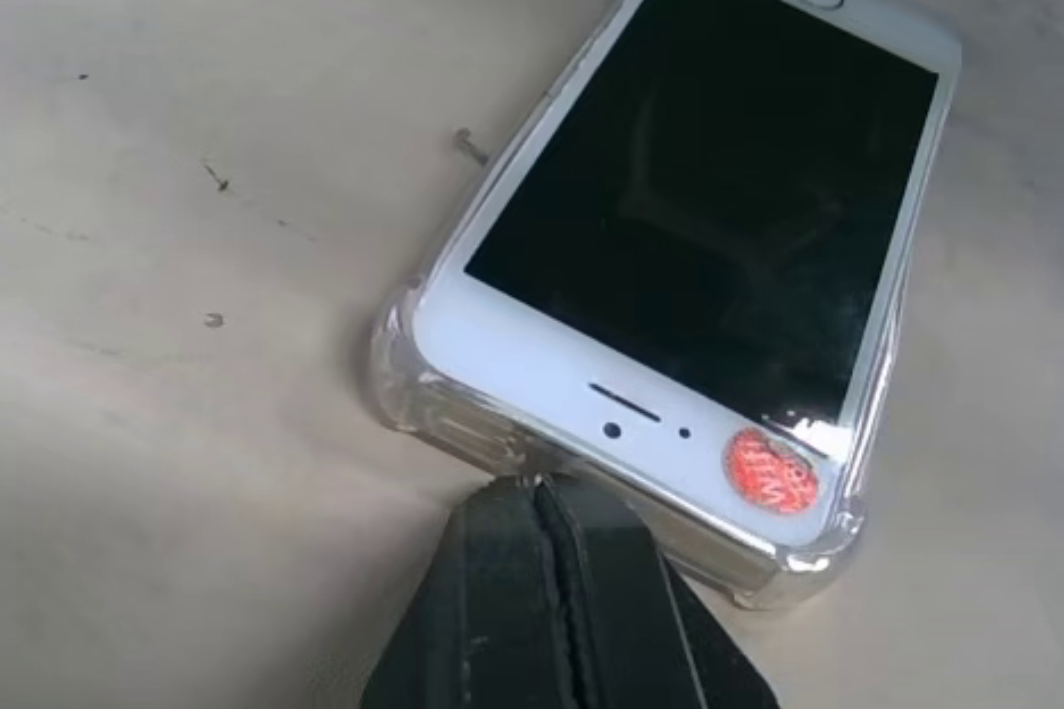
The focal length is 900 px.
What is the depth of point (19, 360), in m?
0.101
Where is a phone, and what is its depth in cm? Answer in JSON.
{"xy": [662, 285], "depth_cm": 11.6}
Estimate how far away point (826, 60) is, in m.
0.146
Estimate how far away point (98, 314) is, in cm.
10.6
